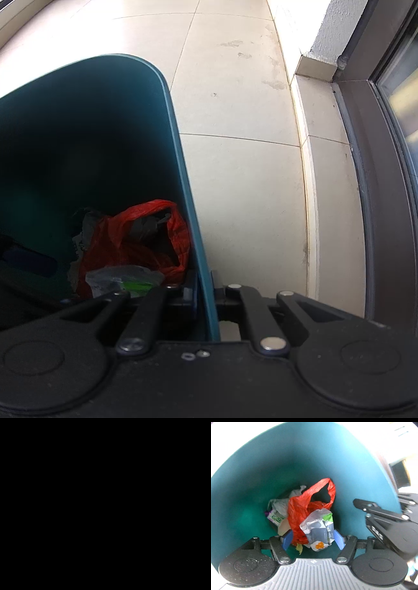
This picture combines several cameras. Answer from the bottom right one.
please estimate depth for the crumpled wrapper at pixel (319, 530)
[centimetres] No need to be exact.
20
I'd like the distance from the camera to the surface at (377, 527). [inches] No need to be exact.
4
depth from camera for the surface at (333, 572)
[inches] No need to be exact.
2
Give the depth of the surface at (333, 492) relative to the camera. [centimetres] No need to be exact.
22
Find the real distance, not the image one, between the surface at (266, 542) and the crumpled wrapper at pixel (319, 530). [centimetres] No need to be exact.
13
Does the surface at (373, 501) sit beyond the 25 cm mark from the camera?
no
